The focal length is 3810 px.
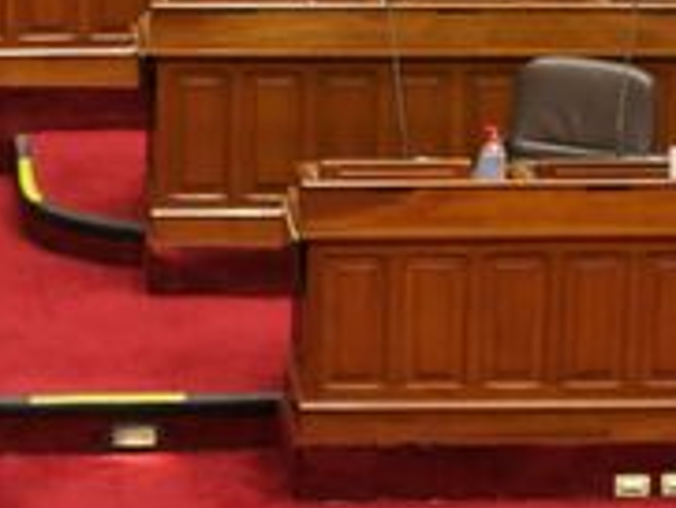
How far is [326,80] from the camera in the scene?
38.0ft

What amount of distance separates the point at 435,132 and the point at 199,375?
1187 mm

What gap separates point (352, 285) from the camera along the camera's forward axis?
10355 mm

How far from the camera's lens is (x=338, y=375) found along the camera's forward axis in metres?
10.4

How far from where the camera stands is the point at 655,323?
1053 centimetres

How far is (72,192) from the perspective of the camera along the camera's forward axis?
12.3 m

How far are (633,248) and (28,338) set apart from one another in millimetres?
1931

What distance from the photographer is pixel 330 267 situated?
1034cm

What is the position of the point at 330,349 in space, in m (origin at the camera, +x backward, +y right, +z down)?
(-10.39, -0.02, 0.26)

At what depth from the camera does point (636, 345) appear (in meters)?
10.5

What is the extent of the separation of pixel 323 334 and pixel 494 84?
63.5 inches

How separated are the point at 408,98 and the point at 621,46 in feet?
2.19

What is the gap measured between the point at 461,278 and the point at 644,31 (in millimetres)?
1609

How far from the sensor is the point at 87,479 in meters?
10.6

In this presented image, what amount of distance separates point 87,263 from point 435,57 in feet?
4.29

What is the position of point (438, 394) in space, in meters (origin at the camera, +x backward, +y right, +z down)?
(-10.46, 0.27, 0.38)

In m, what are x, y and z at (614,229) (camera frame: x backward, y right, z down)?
(-10.43, 0.75, -0.07)

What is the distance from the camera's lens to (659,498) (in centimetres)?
1061
